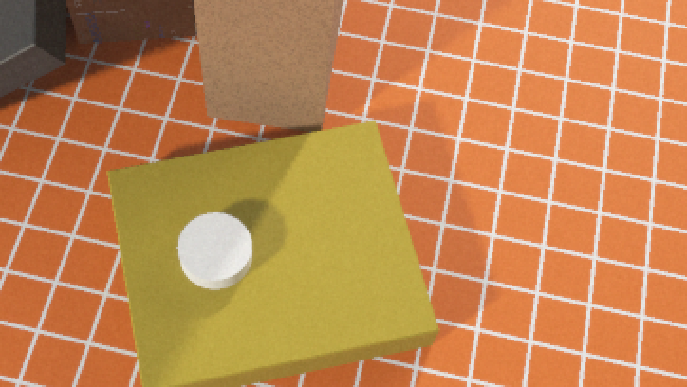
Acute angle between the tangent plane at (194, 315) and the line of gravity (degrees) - 90°
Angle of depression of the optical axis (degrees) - 63°
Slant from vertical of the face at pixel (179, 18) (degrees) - 0°
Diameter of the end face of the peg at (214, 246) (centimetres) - 2.3 centimetres
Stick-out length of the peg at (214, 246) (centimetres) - 0.8 centimetres
